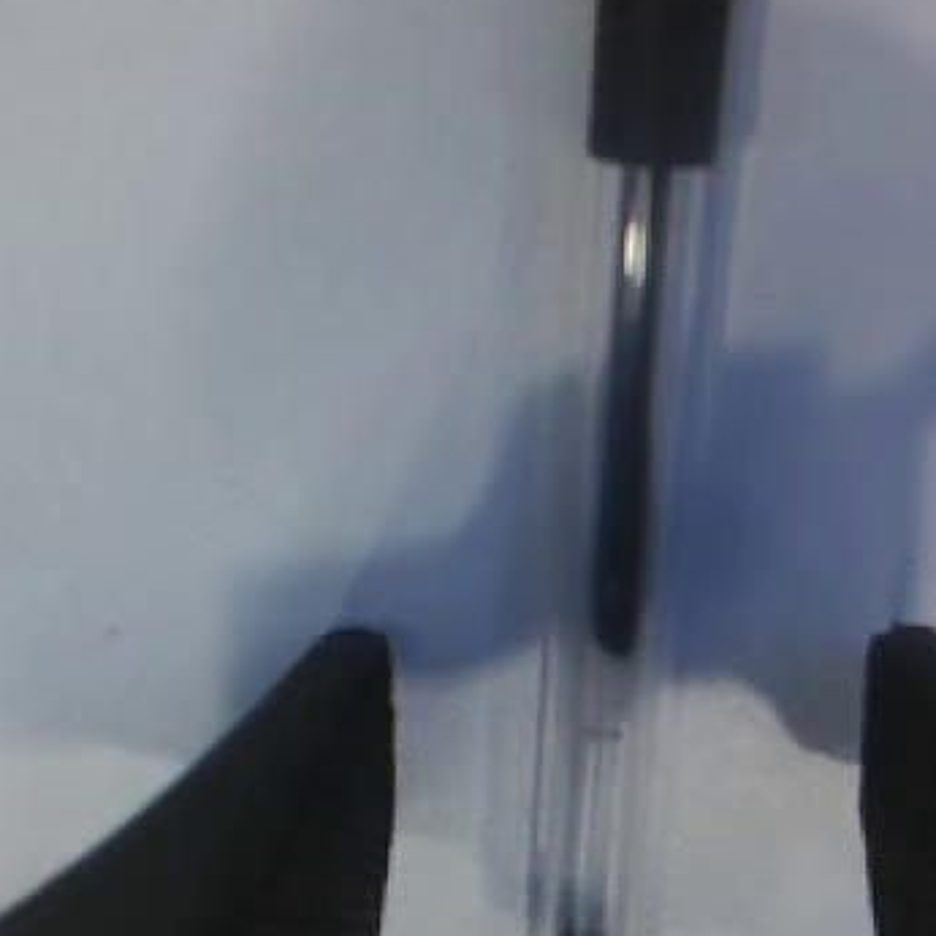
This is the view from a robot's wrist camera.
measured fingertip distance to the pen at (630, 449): 1 inch.
